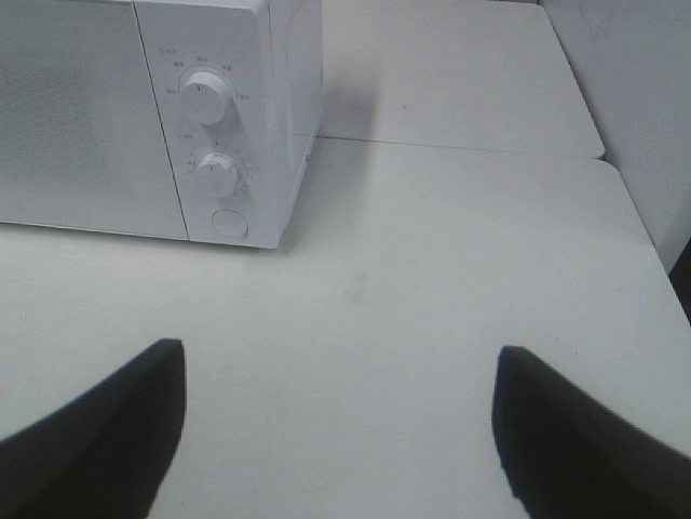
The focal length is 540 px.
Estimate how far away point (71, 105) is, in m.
0.46
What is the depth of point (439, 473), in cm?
38.5
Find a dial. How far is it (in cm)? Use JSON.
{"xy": [219, 172], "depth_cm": 46.8}
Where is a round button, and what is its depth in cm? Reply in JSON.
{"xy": [229, 222], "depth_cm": 52.6}
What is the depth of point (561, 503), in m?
0.09
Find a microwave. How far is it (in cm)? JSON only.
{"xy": [159, 118], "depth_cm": 45.8}
